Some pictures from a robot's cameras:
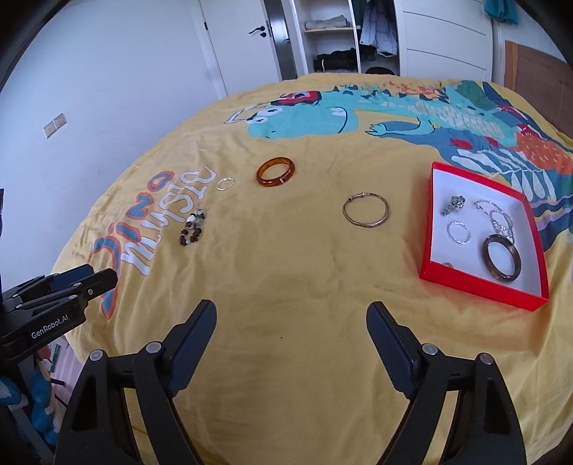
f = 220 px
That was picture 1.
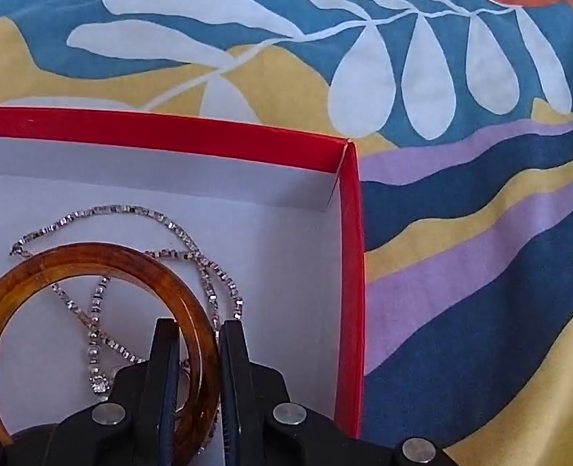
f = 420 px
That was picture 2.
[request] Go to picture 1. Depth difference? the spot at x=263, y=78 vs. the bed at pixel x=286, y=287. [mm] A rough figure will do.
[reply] 1309
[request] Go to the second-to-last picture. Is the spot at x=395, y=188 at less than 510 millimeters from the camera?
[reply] yes
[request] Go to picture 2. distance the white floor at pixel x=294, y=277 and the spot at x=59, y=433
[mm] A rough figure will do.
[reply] 94
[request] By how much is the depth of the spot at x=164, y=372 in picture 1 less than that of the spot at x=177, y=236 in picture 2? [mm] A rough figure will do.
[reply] 88
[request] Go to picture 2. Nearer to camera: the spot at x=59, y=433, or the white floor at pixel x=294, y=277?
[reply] spot at x=59, y=433
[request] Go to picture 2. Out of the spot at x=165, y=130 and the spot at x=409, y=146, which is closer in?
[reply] spot at x=165, y=130
